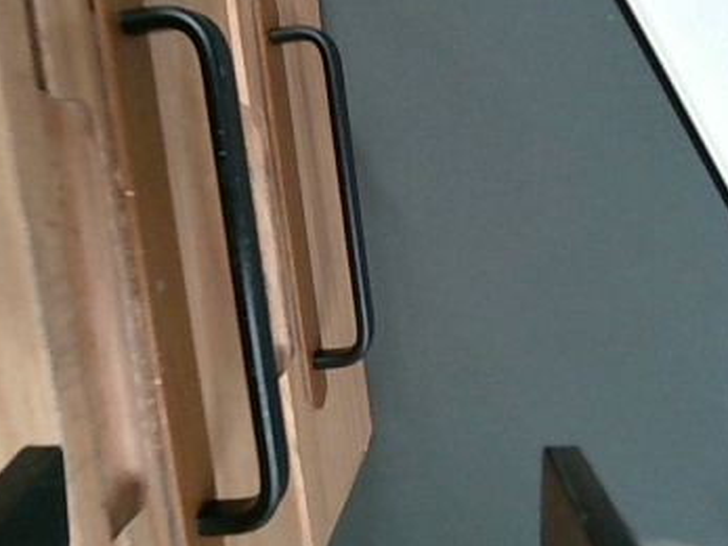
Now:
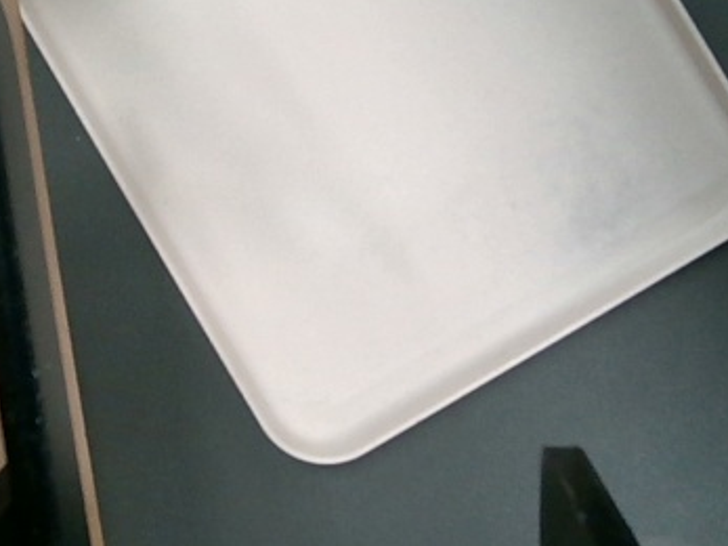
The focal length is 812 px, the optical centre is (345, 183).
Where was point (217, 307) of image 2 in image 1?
[725, 160]
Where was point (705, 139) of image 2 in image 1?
out of view
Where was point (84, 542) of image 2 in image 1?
on the gripper
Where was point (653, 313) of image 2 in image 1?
out of view
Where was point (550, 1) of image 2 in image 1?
out of view
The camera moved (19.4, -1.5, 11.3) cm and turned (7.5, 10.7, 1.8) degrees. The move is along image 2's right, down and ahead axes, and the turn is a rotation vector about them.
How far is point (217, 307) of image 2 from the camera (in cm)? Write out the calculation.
In image 1: (725, 160)
Lens distortion: small
Without the rotation = (725, 160) rotated by (-7.5, -10.7, -1.8) degrees = (555, 256)
Shift in x = 555 - 217 = 338 px
Pixels from centre = 555 - 345 = 210 px
Depth = (focal length · move right - pixels from centre · move ahead) / shift = (812 · 19.4 - 210 · 11.3) / 338 = (15752.8 - 2373) / 338 = 13379.8 / 338 = 39.6 cm
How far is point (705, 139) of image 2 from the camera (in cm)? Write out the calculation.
In image 1: out of view, so can't triangulate
Depth ≈ 38.1 cm
